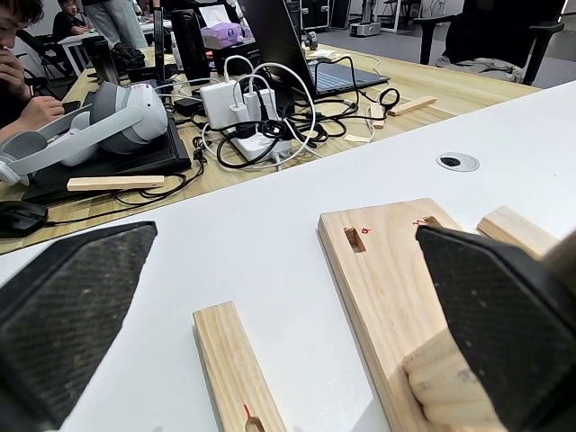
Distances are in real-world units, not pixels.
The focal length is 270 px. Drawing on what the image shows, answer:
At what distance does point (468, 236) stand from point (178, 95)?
974 millimetres

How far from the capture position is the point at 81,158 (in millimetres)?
458

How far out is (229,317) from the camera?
0.236m

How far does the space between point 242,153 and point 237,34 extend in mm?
728

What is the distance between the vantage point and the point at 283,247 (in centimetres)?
32.0

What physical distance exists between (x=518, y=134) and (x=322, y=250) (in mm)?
442

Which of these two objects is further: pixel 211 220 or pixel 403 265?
pixel 211 220

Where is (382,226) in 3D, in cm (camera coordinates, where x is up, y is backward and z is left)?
(-0.4, -29.7, -10.6)

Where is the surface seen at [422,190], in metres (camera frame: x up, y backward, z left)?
(0.045, -0.380, -0.190)

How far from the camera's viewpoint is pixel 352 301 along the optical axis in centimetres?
23.7

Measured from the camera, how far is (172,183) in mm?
456

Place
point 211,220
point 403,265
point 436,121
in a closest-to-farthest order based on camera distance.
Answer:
1. point 403,265
2. point 211,220
3. point 436,121

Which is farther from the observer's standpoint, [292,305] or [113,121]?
[113,121]

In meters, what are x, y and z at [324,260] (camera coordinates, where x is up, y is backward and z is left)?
(-0.042, -0.300, -0.042)

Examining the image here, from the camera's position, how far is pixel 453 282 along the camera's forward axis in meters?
0.073

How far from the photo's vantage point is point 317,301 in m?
0.261

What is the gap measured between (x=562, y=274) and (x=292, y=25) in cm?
70.6

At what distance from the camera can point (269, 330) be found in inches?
9.54

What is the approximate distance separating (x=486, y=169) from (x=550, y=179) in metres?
0.076

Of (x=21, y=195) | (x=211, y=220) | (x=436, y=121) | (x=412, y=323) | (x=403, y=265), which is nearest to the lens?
(x=412, y=323)

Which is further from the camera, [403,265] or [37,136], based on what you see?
[37,136]

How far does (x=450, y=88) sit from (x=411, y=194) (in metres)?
0.521

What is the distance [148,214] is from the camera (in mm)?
385
